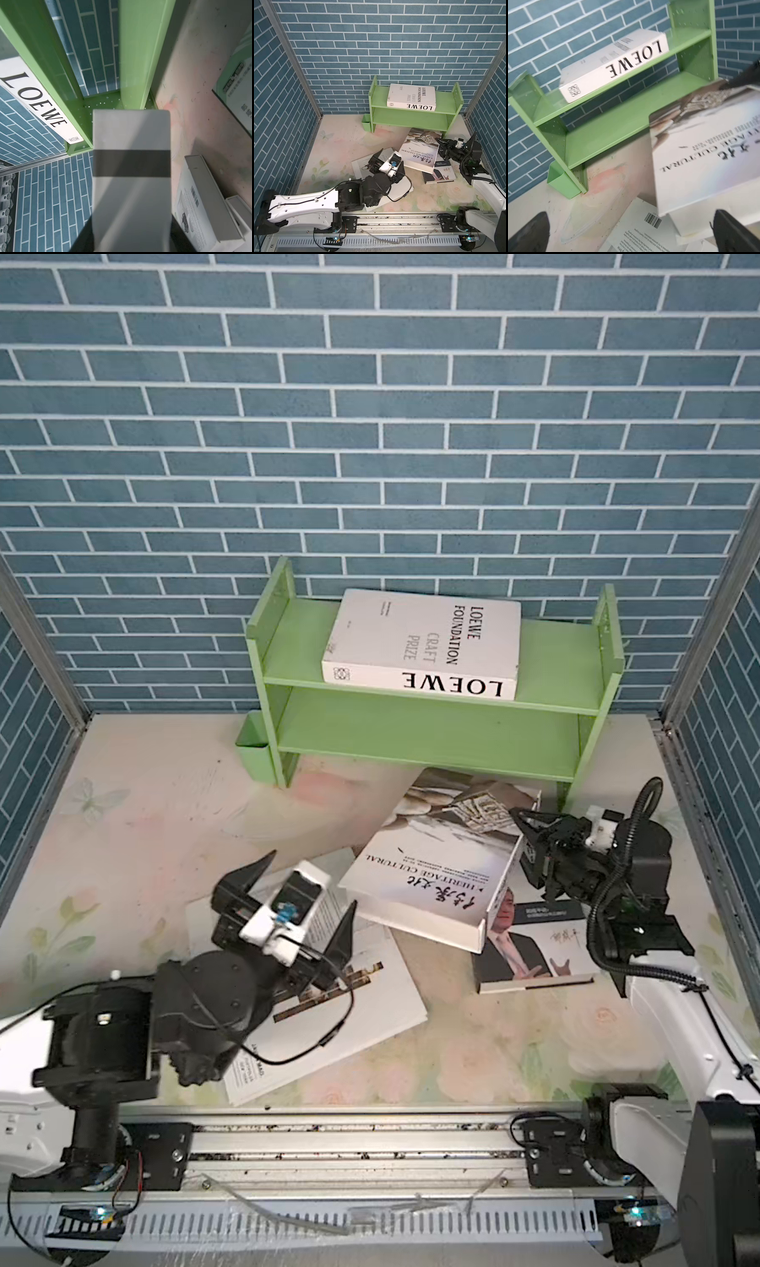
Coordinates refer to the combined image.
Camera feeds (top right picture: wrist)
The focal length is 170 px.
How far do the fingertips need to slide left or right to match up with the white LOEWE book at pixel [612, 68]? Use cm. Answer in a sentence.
The TCP must translate sideways to align with the white LOEWE book at pixel [612, 68], by 3.7 centimetres to the left.
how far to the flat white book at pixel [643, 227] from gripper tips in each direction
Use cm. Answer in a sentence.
The move that takes the tool tip to the flat white book at pixel [643, 227], in its own frame, is 3.1 centimetres to the right, 24.8 centimetres down and 15.5 centimetres forward.
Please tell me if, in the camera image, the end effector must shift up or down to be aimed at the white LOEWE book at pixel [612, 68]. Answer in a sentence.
Pointing the TCP at the white LOEWE book at pixel [612, 68] means moving it in the image up.
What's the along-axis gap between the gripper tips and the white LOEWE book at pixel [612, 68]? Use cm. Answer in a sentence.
The fingertips would draw even with the white LOEWE book at pixel [612, 68] after a forward move of 33.9 centimetres.
